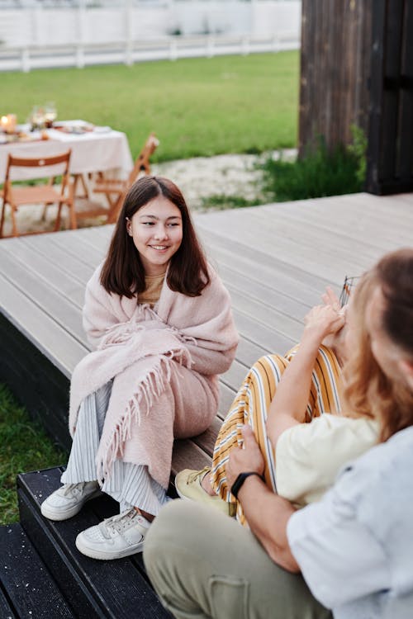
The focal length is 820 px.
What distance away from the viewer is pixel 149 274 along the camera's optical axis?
7.82ft

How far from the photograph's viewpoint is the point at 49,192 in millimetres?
6008

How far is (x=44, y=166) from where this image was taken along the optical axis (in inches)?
231

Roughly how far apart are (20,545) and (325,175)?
515cm

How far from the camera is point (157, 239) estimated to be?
223 centimetres

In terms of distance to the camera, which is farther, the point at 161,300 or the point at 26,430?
the point at 26,430

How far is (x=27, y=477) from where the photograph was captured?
245 cm

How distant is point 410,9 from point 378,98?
0.61 m

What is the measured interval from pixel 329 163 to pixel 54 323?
184 inches

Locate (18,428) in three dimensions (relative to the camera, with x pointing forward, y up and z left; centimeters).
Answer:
(337, -49, 77)

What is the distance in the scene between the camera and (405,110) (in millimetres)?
5648

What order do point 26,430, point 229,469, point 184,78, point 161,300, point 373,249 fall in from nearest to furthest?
point 229,469
point 161,300
point 26,430
point 373,249
point 184,78

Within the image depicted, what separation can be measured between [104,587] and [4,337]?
192cm

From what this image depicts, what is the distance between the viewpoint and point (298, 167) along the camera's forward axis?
24.5 ft

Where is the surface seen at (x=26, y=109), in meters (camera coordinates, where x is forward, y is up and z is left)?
(13.38, 3.28, 2.95)

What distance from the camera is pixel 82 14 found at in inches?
1176

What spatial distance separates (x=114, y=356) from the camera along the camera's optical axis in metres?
2.15

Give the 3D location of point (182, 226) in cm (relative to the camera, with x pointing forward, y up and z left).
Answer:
(232, 23, 7)

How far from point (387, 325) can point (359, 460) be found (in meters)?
0.20

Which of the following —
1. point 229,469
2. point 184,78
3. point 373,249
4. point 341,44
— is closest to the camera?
point 229,469

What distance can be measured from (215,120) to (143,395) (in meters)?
10.7

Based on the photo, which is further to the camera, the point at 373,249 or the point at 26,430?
the point at 373,249

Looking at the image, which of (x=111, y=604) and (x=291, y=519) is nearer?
(x=291, y=519)
